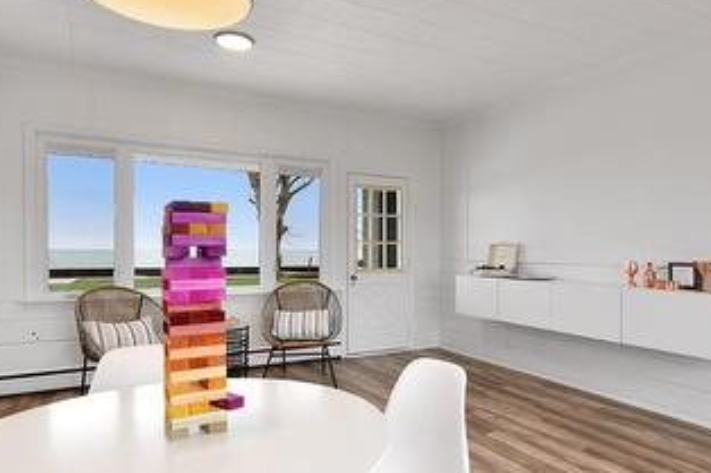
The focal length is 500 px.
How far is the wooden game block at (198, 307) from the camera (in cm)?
124.1
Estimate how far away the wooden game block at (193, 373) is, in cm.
124.1
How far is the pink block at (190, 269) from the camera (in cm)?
127.0
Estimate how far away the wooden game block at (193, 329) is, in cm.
123.8
